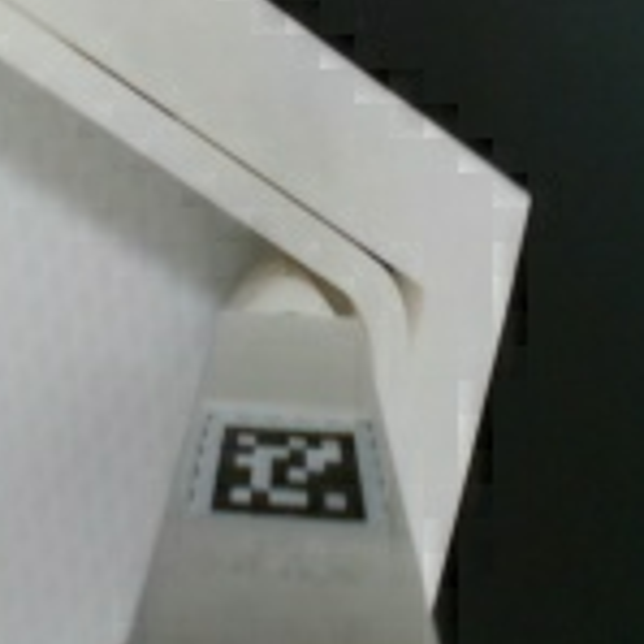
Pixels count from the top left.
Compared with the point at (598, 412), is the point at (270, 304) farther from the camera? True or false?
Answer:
false
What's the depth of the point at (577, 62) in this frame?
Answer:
19.7 cm
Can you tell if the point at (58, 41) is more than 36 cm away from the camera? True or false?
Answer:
false
